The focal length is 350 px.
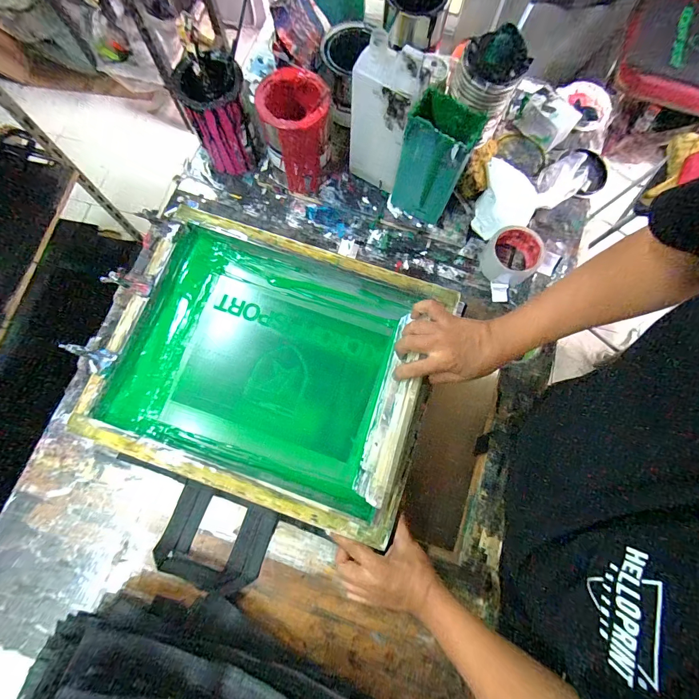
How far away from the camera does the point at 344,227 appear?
0.639 meters

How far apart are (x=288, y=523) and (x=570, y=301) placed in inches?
19.37

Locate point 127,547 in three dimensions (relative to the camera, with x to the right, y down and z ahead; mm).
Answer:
(-335, 298, 523)

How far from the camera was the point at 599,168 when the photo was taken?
64.0cm

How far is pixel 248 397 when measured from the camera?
1.858ft

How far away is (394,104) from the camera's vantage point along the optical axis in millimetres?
475

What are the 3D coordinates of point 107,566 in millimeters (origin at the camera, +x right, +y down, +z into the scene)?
(-360, 324, 517)

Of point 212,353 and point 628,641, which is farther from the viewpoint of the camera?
point 212,353

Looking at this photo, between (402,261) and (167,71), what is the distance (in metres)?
1.402

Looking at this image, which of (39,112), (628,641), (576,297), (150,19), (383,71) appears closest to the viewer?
(628,641)

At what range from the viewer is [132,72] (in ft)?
4.746

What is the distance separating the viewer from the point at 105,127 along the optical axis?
172.8 centimetres

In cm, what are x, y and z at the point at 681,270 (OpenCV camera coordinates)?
(32.9, -7.8, 34.4)

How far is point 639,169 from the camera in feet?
5.315

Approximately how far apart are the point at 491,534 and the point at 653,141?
6.699ft

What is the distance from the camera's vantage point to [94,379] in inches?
20.80

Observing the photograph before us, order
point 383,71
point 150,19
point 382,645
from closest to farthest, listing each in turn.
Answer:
point 383,71
point 382,645
point 150,19

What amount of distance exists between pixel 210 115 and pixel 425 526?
29.59 inches

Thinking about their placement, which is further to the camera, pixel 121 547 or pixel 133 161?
pixel 133 161

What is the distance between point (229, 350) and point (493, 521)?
1.645 feet

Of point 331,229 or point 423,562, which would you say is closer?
point 423,562

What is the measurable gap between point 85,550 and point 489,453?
2.096 feet

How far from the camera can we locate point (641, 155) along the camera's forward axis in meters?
1.618
